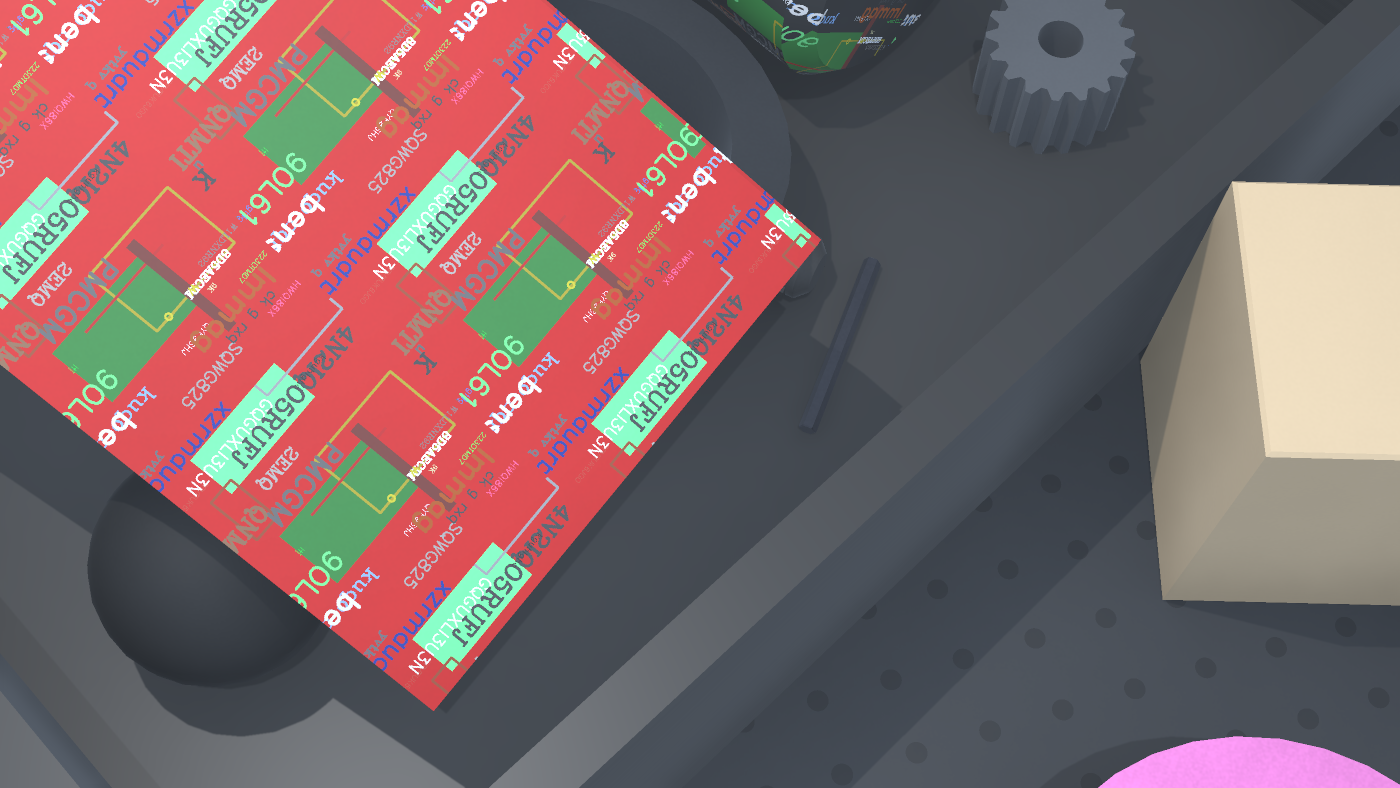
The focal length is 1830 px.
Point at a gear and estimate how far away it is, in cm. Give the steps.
Pixel: (1052, 70)
Edges: (980, 54), (1122, 89)
Size in pixels = sqrt((1122 - 980)^2 + (89 - 54)^2) = 146 px
True size: about 3.7 cm
Distance = focal length * true size / size in pixels = 1830 * 3.7 / 146 = 46.4 cm
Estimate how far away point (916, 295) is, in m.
0.456
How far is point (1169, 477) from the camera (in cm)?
42.1
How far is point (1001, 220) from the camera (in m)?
0.466
